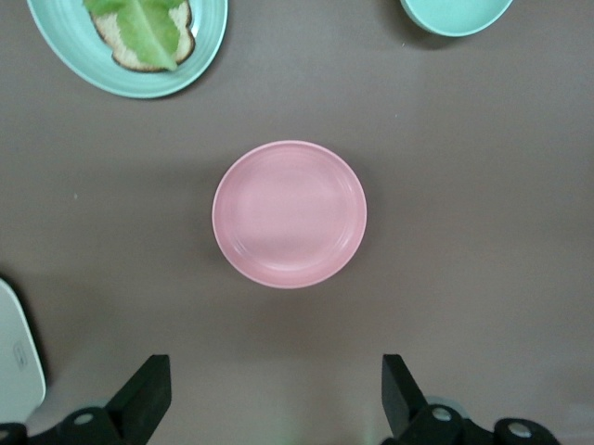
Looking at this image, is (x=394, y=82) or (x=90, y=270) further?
(x=90, y=270)

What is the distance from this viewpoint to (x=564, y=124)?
47.7cm

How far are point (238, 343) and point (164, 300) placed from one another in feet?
0.42

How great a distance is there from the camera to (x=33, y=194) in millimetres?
444

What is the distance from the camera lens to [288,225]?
0.49 m

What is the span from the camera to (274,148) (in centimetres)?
44.1

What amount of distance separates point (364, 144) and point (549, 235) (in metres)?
0.32

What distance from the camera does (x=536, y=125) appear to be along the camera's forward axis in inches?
18.67

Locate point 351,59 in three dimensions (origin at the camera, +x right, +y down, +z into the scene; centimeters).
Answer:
(6.1, -19.9, 42.8)

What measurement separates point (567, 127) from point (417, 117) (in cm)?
21.1

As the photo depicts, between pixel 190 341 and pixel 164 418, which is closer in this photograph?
pixel 190 341

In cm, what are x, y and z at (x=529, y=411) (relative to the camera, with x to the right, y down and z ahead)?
(41.5, 33.5, 64.5)

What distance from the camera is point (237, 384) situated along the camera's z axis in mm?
567

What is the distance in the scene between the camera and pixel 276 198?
1.548 feet

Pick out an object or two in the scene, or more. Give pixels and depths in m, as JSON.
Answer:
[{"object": "salmon pink plate", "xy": [289, 214], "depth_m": 0.481}]

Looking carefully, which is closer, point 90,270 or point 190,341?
point 90,270

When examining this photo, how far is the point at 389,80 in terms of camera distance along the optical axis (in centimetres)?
44.0

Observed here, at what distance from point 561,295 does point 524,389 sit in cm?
18.9
